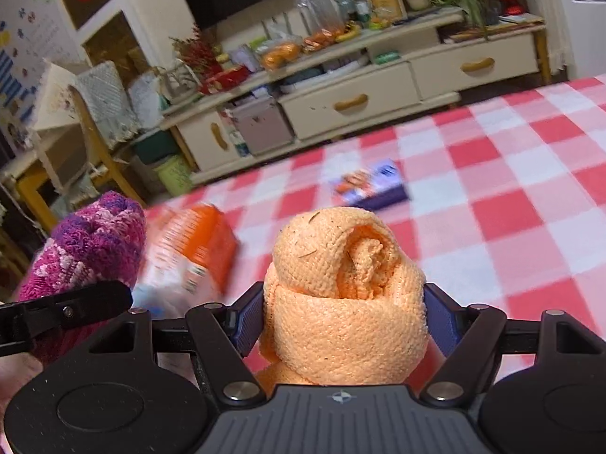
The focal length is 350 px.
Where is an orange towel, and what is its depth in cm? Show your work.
Position in the image: (344, 294)
Edge pixels: (264, 302), (422, 292)
Size in the image = sqrt((422 - 264)**2 + (302 - 292)**2) = 158 px
Real size ~ 5.5 cm
Depth = focal length * real size / size in the image = 350 * 5.5 / 158 = 12.2 cm
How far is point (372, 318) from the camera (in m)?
0.101
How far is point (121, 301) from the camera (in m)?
0.128
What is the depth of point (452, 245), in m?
0.264
